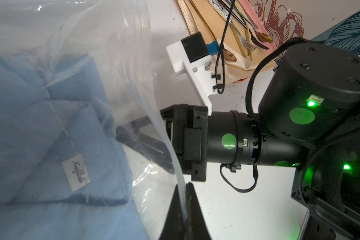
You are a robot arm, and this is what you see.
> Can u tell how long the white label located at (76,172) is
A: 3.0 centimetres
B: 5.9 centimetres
A
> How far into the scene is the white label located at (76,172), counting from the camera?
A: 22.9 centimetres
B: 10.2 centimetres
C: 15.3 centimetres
C
